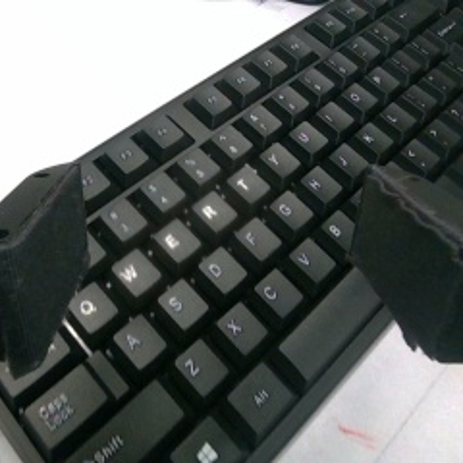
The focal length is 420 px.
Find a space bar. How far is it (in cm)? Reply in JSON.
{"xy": [313, 344], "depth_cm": 14.2}
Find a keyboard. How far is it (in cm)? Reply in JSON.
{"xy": [228, 315], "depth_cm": 14.2}
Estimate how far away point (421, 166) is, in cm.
17.9
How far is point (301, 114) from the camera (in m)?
0.187
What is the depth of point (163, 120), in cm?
17.6
